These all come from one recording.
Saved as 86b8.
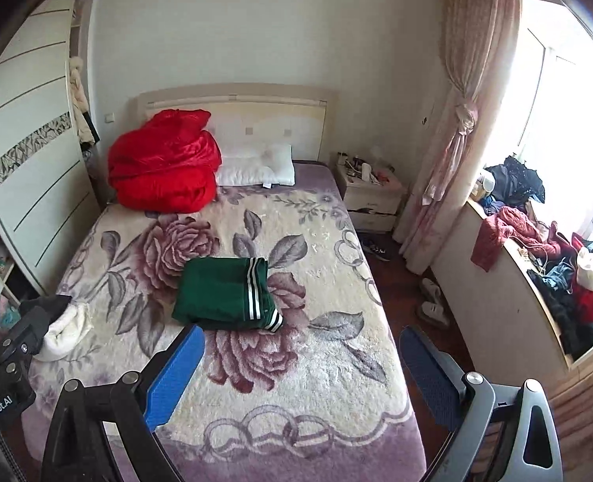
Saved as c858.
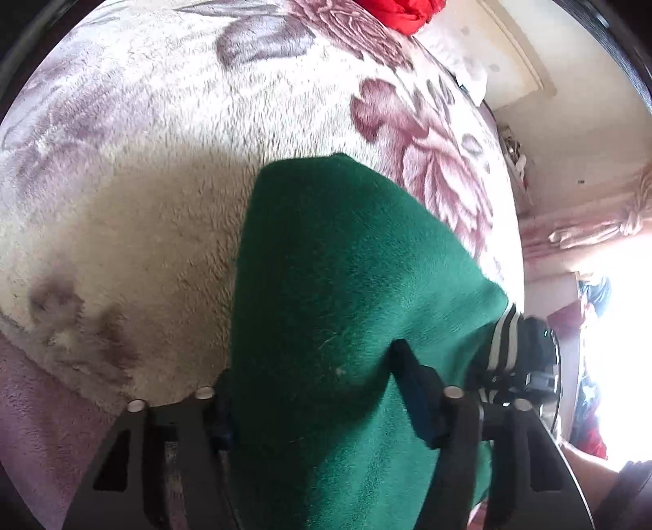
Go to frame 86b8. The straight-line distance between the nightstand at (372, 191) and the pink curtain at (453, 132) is 839 millimeters.
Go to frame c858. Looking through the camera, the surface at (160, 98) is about 137 millimeters away.
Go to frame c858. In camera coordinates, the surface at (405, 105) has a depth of 372 millimeters.
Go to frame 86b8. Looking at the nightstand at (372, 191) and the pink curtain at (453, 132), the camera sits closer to the pink curtain.
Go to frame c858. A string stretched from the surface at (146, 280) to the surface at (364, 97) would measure 356 millimeters.
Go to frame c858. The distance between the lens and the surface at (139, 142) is 129 millimeters.
